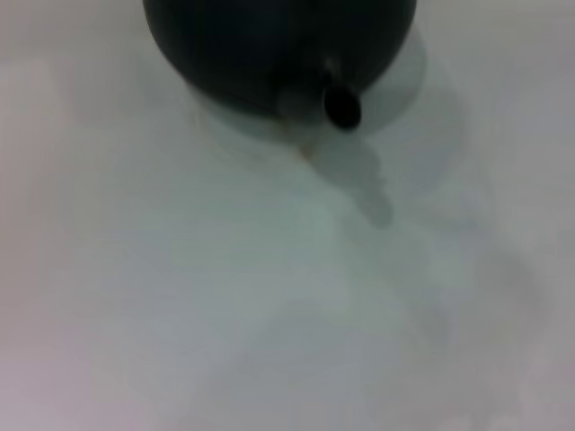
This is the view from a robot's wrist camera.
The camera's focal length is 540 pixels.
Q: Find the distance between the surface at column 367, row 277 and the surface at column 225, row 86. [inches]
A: 4.2 in
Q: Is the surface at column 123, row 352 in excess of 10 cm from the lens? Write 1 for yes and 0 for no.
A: 1
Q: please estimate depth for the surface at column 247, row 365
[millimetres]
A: 232 mm
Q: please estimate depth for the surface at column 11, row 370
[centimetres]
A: 22.2 cm
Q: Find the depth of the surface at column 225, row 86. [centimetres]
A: 23.6 cm
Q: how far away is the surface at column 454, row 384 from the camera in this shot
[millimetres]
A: 237 mm
